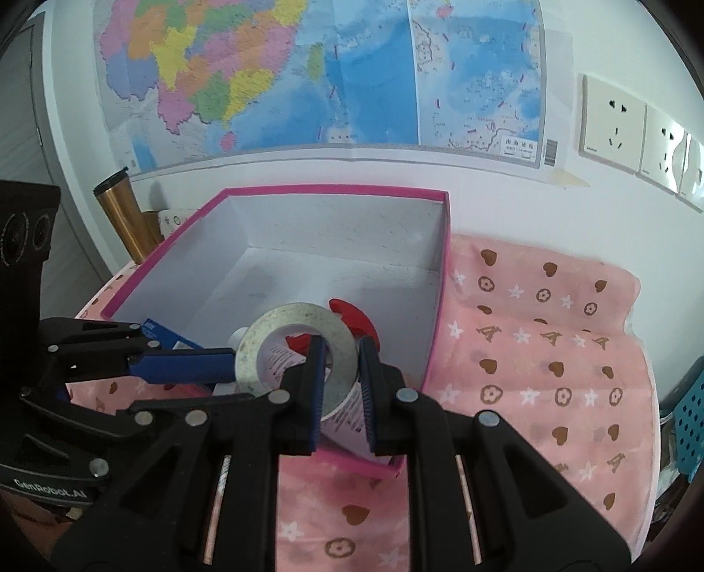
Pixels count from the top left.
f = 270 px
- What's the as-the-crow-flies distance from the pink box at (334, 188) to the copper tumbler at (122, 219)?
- 17.0 in.
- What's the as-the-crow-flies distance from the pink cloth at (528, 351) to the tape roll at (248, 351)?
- 10.0 in.
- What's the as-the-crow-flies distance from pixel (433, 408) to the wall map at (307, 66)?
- 12.7 in.
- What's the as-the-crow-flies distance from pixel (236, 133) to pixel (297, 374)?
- 14.2 in.
